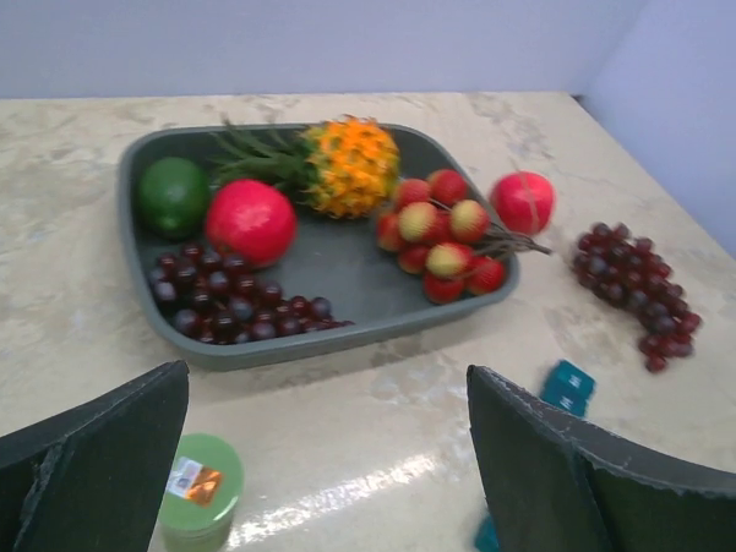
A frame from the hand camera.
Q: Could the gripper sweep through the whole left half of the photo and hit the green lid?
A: yes
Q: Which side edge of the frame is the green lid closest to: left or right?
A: left
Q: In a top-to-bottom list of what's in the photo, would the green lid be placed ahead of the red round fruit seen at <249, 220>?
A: no
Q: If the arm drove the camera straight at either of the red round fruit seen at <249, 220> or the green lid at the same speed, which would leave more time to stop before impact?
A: the red round fruit
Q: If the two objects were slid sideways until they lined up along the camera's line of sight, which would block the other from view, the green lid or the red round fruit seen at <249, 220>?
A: the green lid
